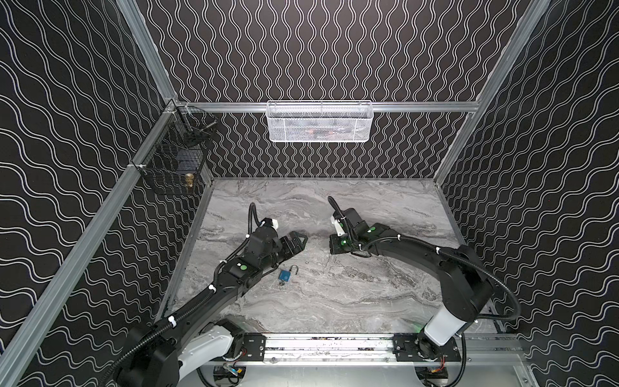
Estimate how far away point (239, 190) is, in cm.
118.1
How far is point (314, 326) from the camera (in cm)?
80.2
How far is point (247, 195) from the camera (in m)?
1.158
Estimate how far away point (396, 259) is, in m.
0.593
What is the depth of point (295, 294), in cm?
86.6
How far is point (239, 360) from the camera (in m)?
0.733
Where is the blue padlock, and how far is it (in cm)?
(284, 275), 90.2 cm
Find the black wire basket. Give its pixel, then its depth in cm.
(173, 164), 94.5 cm
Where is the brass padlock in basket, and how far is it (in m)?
(189, 177), 0.822 m
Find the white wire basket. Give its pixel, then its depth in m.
(350, 123), 0.958 m
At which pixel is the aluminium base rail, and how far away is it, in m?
(260, 349), 0.752 m
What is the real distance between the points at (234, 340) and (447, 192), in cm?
111.9
